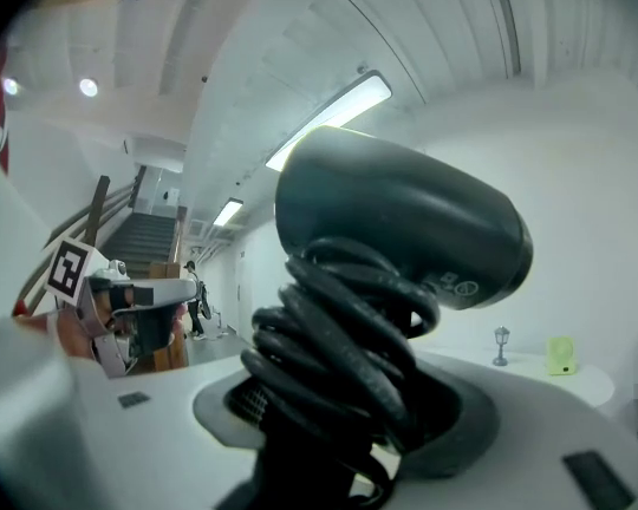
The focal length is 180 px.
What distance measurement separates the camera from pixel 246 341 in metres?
2.992

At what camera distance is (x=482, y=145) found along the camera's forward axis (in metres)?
0.758

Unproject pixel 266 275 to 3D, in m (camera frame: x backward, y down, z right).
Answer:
(-2.638, 0.307, -0.792)

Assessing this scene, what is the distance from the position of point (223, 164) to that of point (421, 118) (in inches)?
82.58

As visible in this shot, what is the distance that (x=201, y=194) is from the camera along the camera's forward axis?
2.464m

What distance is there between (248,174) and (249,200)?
0.735m

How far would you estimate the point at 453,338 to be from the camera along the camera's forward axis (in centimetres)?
82.5

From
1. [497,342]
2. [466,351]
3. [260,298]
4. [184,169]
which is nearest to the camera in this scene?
[497,342]

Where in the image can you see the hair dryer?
[399, 235]

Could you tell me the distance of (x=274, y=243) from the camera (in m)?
2.557

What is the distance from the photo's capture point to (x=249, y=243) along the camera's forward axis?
10.738 ft

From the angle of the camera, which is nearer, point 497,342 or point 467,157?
point 497,342

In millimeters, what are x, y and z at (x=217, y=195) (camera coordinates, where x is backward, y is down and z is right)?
(-2577, -931, -1590)

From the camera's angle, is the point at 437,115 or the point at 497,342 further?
the point at 437,115

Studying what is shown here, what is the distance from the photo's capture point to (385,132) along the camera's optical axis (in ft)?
4.416

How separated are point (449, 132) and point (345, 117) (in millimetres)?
751

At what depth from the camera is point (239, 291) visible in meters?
3.473

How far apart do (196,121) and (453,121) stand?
2065 mm
